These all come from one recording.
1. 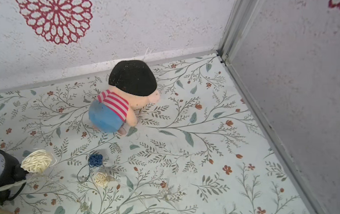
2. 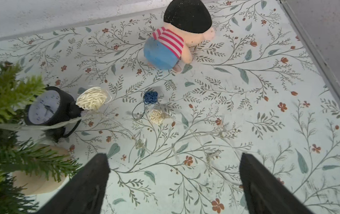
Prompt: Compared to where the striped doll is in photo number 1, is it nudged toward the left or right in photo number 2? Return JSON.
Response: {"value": "right"}

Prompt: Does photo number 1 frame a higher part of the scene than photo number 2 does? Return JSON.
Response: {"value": "yes"}

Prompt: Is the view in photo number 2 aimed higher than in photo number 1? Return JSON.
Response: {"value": "no"}

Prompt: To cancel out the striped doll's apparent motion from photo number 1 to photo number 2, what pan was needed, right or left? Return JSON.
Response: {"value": "right"}

